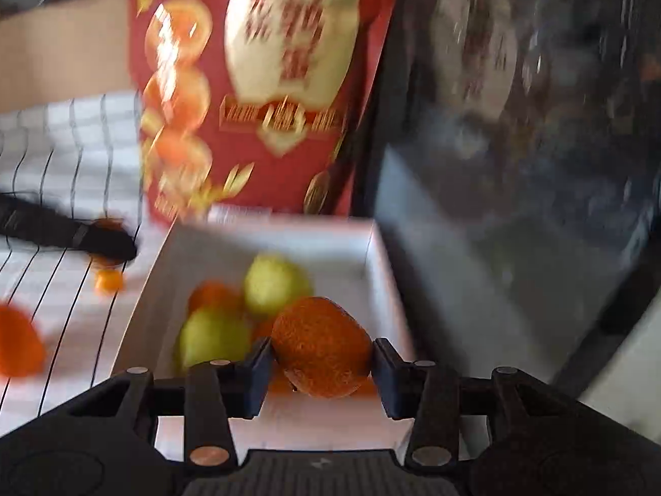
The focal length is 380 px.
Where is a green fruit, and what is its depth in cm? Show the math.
Pixel: (275, 282)
Edges: (244, 297), (299, 266)
Apparent size = sqrt((299 - 244)**2 + (297 - 266)**2) = 63 px
Physical size ~ 5.4 cm
Distance from the camera = focal length * physical size / apparent size = 380 * 5.4 / 63 = 32.6 cm
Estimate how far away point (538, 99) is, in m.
0.21
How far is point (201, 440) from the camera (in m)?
0.06
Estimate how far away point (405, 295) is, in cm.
35.3
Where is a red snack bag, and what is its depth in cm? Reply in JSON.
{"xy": [259, 26], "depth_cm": 29.1}
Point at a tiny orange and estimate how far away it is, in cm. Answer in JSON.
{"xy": [6, 343], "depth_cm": 22.1}
